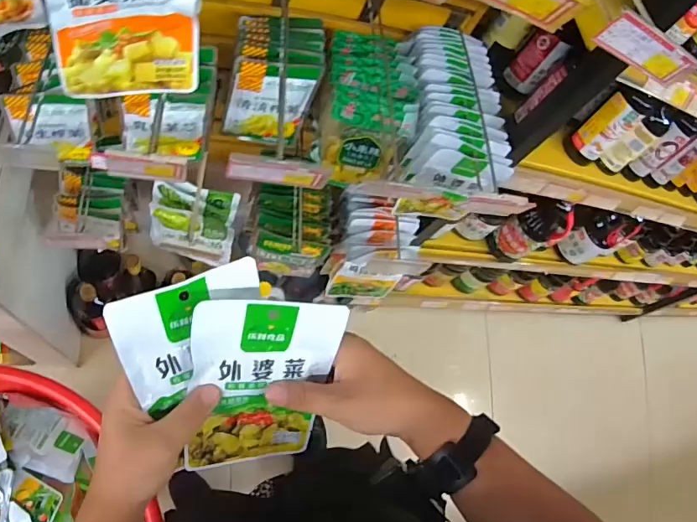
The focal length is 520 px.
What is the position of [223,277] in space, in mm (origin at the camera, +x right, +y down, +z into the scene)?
(-87, 11, 354)

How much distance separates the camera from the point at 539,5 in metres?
0.293

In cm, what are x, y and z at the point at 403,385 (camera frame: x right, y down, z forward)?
(4.4, 9.7, 39.7)

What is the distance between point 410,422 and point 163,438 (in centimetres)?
18.5

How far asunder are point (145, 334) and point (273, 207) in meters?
0.486

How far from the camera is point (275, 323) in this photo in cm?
36.5

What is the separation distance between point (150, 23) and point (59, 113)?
24.2 centimetres

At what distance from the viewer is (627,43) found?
1.047 feet

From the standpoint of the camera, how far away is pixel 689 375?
1993 mm

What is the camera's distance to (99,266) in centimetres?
117.5

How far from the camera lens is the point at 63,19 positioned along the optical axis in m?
0.303

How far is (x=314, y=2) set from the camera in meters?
0.683

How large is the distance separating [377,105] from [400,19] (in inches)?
7.80

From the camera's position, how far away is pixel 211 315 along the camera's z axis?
1.121 ft

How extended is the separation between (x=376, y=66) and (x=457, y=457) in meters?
0.477

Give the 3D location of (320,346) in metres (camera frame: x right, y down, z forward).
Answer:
(-0.021, 0.065, 0.390)

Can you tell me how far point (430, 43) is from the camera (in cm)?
67.8
